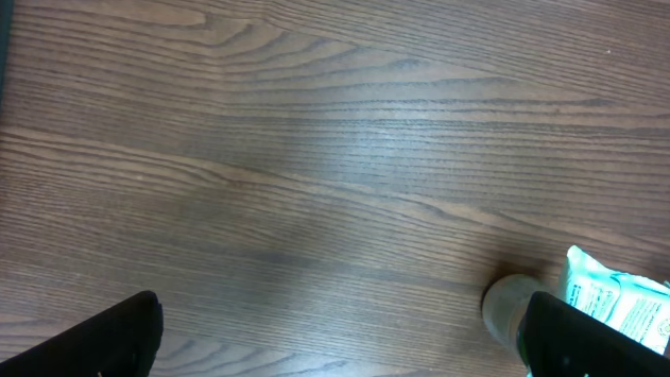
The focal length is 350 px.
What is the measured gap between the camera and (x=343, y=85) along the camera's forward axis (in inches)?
11.86

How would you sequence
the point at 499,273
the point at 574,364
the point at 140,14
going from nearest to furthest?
the point at 574,364
the point at 140,14
the point at 499,273

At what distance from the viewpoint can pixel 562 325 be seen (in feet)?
0.24

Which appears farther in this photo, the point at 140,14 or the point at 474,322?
the point at 474,322

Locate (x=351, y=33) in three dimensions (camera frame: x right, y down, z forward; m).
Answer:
(0.015, -0.134, 0.298)

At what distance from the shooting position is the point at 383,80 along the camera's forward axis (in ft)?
0.99

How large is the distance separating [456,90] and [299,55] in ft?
0.46

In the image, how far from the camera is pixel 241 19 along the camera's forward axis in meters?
0.29

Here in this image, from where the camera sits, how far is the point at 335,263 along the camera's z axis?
314 mm

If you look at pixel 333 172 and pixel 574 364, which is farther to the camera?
pixel 333 172

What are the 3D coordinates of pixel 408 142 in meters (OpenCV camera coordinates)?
(0.066, -0.041, 0.308)

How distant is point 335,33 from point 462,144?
5.90 inches

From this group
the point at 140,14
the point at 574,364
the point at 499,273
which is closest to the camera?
the point at 574,364

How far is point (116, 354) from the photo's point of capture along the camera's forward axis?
0.255ft

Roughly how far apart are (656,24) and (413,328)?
35.8cm

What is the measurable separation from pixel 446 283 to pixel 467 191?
0.287 feet

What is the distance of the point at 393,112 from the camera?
12.02 inches

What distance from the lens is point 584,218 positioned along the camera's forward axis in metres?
0.32

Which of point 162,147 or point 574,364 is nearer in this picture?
point 574,364

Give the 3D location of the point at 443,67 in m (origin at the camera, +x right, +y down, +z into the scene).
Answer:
(0.096, -0.107, 0.305)

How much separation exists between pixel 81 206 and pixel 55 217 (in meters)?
0.02

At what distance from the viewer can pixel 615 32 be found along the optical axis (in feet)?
1.02

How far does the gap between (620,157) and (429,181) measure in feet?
0.61
